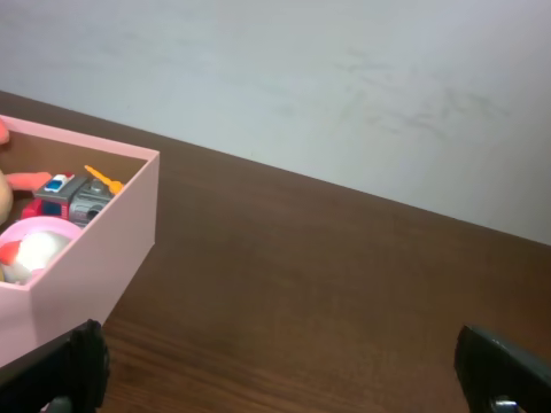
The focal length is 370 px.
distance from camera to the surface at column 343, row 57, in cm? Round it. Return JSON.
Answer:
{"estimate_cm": 54}
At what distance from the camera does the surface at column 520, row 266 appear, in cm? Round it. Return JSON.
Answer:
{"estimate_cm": 53}
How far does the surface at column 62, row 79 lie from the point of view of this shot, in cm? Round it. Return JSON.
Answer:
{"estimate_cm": 64}
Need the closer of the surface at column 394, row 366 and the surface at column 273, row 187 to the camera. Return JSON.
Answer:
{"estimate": "surface at column 394, row 366"}
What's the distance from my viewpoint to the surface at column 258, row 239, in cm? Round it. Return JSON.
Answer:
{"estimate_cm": 44}
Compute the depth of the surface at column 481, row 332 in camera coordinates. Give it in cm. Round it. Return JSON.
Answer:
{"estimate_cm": 8}
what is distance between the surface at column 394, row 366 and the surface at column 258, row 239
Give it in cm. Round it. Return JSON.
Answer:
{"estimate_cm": 20}
